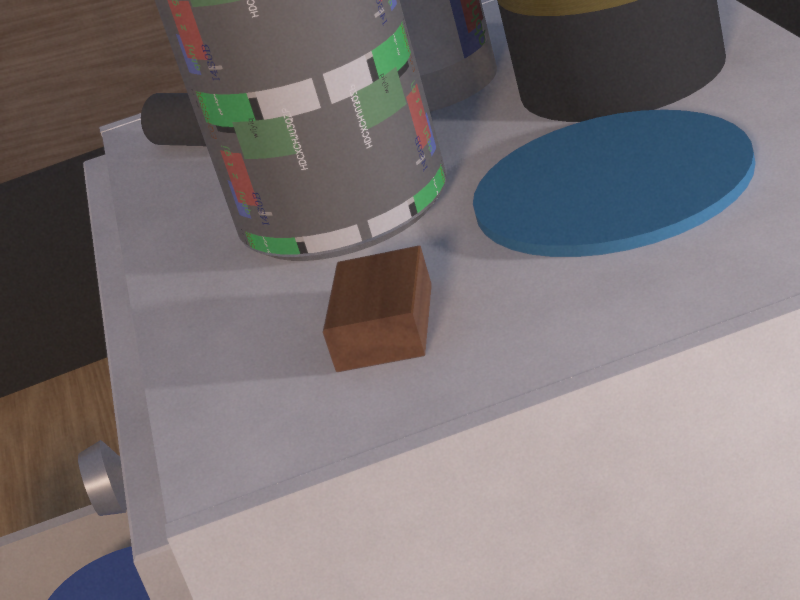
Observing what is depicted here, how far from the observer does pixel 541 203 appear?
46.6cm

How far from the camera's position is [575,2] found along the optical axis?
1.628ft

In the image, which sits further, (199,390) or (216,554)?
(199,390)

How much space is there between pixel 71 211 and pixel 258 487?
68.5 cm

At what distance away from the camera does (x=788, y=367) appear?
15.45 inches

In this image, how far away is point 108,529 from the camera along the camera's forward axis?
711 mm

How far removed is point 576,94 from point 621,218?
8.5 cm

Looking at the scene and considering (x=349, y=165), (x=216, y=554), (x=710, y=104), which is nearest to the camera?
(x=216, y=554)

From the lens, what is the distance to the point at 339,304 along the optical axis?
1.383ft

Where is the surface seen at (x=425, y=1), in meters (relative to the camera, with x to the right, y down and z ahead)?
(0.009, -0.109, 0.545)

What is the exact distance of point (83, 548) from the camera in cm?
71.2

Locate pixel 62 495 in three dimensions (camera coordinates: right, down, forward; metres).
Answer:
(-0.213, 0.123, 0.938)

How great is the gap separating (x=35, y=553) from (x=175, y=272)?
0.860 feet

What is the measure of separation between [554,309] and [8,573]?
39.3 cm

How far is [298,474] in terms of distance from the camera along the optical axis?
38.0 cm

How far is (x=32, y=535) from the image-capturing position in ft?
2.305

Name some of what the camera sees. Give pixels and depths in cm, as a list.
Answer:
- coaster [614, 183]: 46.5 cm

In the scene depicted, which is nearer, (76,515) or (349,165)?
(349,165)
